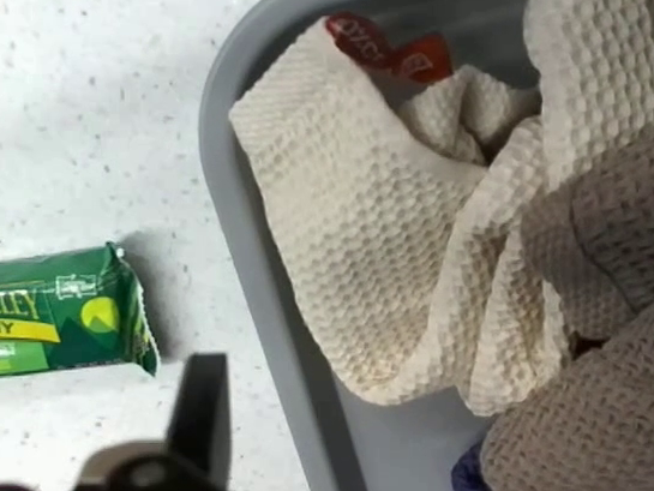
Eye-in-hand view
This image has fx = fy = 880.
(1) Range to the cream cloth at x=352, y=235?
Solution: 273 mm
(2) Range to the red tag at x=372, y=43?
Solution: 233 mm
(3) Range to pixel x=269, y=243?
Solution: 307 mm
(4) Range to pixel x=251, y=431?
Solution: 359 mm
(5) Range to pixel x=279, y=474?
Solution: 367 mm
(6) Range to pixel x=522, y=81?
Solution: 292 mm
